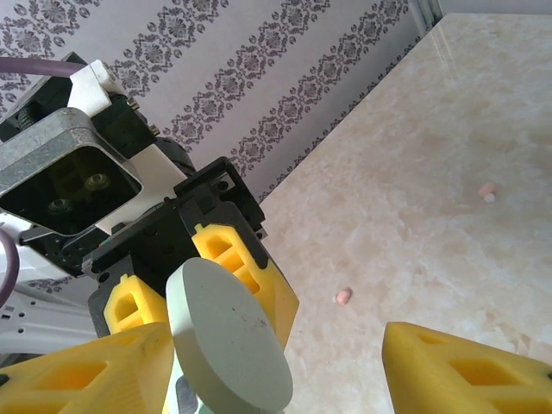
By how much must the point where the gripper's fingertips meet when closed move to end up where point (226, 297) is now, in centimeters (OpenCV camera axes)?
(-1.6, -0.8, 1.2)

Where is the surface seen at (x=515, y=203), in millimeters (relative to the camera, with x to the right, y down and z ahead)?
(295, -8, 414)

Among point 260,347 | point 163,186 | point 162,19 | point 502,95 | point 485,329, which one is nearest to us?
point 260,347

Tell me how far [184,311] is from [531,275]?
16.21 inches

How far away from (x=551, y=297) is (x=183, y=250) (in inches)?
14.76

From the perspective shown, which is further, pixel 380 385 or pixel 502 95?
pixel 502 95

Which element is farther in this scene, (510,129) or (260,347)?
(510,129)

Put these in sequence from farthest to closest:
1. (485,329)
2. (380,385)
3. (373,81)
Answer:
(373,81)
(380,385)
(485,329)

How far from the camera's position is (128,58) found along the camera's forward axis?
0.576 meters

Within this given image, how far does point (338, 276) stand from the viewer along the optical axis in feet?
1.700

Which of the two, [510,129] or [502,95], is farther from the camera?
[502,95]

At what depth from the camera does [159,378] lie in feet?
0.277

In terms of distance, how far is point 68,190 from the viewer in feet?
0.426

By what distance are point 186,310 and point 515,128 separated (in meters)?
0.540

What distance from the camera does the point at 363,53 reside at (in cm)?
74.3

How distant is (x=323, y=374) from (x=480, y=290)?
0.223 metres

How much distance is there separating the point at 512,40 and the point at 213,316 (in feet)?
2.250

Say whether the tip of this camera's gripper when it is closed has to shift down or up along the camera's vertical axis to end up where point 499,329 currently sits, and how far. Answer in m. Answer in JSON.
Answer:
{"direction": "down", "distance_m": 0.091}

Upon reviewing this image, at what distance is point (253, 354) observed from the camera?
0.311 feet

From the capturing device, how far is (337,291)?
0.504 metres

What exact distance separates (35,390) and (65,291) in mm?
760

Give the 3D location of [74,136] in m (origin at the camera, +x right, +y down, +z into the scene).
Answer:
(-0.071, -0.026, 0.119)

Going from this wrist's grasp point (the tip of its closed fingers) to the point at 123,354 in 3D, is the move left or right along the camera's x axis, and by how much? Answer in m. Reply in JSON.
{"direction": "left", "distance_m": 0.033}

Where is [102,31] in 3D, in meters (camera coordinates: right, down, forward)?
(-0.282, -0.291, 0.545)

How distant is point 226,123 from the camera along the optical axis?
2.297 ft

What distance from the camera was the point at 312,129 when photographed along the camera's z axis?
30.93 inches

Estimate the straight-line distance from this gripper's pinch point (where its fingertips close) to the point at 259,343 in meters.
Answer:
0.011
